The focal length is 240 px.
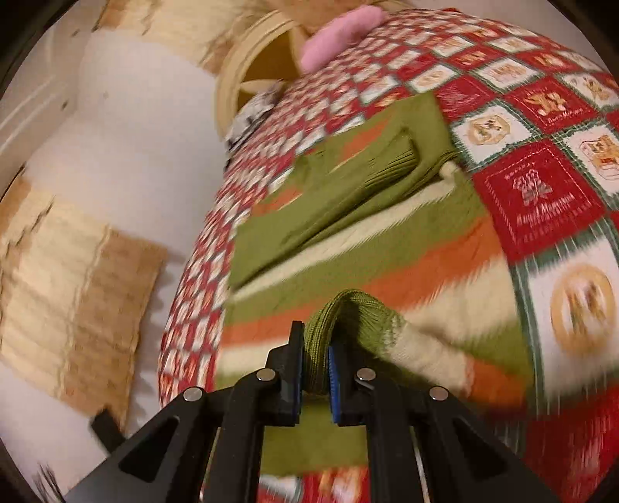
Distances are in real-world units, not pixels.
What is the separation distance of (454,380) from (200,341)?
532mm

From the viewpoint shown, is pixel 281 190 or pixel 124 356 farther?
pixel 124 356

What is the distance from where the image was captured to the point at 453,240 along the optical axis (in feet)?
0.502

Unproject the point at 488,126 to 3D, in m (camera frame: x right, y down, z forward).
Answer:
(0.178, -0.141, 0.160)

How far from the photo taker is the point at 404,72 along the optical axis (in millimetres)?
318

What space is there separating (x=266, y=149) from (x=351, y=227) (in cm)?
71.1

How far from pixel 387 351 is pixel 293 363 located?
5.4 cm

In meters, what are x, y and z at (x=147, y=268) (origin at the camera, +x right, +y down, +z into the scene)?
(-1.266, 0.017, 1.525)

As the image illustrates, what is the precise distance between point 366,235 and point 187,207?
6.949ft

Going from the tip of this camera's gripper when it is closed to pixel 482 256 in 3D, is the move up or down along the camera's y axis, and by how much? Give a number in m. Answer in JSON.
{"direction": "up", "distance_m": 0.043}

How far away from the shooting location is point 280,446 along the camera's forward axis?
188 millimetres

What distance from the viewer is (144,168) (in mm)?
1650

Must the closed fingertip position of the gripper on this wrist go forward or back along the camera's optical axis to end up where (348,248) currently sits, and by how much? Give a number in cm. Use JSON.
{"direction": "forward", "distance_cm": 11.2}

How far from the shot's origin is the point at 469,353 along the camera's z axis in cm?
11.4

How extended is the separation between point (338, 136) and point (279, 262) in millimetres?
244

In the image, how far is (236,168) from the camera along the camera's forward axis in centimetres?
116.0

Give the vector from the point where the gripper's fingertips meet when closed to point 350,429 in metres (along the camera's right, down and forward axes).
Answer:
(0.028, 0.089, 0.022)

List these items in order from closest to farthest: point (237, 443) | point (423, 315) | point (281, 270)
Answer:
point (237, 443)
point (423, 315)
point (281, 270)

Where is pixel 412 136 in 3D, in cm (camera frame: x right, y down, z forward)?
(11.0, -14.2, 21.6)

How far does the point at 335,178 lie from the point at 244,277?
209mm

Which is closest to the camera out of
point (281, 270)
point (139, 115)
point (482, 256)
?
point (482, 256)

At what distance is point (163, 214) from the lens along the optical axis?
1.730 metres

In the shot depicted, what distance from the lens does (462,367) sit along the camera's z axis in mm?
107

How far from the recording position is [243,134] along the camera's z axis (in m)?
1.381

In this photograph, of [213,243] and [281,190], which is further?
[213,243]

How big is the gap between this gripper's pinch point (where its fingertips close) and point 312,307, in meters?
0.113

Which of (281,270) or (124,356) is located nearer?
(281,270)
